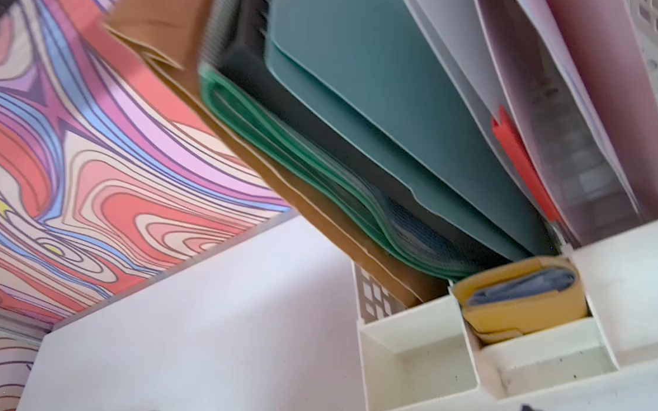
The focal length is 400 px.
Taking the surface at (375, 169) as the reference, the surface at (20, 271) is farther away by 51.6 centimeters.
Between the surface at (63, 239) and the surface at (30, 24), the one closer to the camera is the surface at (30, 24).
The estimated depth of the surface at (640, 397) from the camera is 26.8 centimeters.
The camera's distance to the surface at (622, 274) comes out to 27.8 centimeters.
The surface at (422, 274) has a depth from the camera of 30.7 centimeters.
